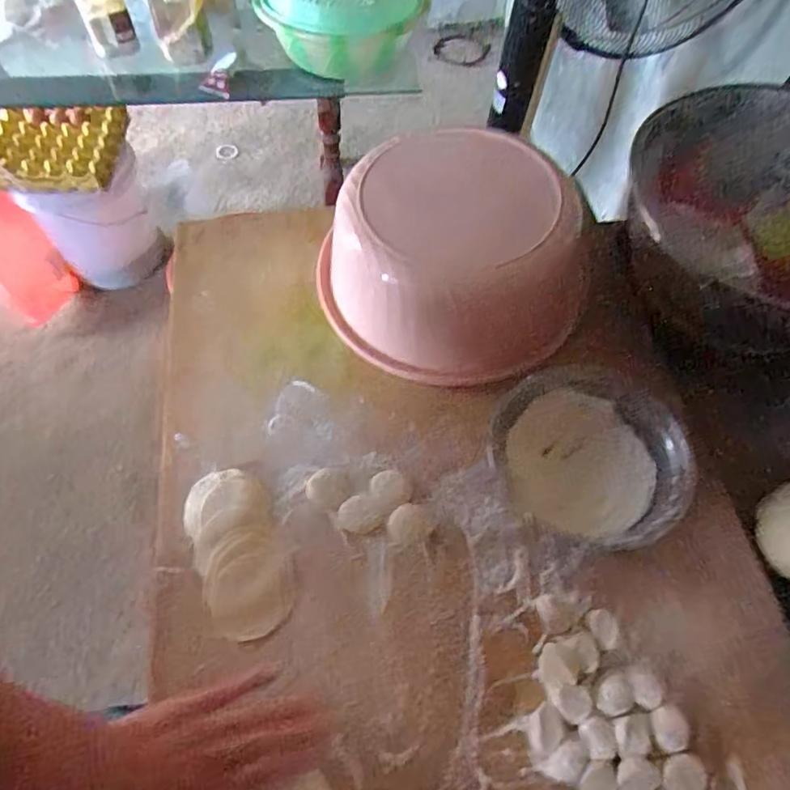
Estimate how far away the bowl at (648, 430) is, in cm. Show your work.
Edges: (508, 391), (687, 512)
Physical size ≈ 21.4 cm
Size in pixels = √((687 - 508)² + (512 - 391)²) = 216 px
Focal length ≈ 560 px
Depth = focal length × physical size / size in pixels = 560 × 21.4 / 216 = 55.5 cm
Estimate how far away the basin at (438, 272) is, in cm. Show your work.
Edges: (317, 258), (590, 256)
Physical size ≈ 30.8 cm
Size in pixels = √((590 - 317)² + (258 - 256)²) = 273 px
Depth = focal length × physical size / size in pixels = 560 × 30.8 / 273 = 63.2 cm
